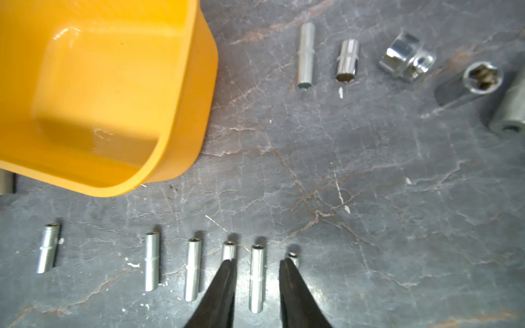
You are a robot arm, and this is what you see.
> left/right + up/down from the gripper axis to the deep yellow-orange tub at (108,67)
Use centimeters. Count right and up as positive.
-16.5, 8.6
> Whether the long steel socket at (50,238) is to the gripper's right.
No
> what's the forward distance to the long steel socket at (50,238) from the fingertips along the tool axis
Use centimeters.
7.7
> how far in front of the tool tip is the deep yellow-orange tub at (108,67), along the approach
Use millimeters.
159
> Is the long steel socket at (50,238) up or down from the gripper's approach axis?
down
